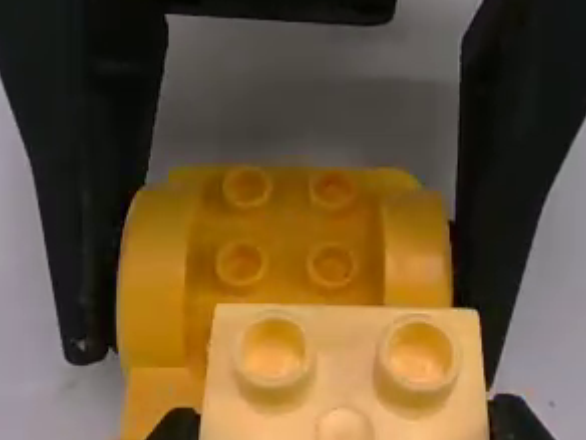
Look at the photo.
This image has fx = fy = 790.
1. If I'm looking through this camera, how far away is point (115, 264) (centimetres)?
14.0
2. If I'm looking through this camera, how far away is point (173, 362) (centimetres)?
12.6
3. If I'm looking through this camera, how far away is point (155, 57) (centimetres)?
15.8
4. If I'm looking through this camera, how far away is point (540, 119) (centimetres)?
11.6
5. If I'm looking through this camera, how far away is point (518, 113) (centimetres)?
11.6
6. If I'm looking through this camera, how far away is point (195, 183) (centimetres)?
13.6
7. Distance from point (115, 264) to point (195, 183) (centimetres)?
2.0
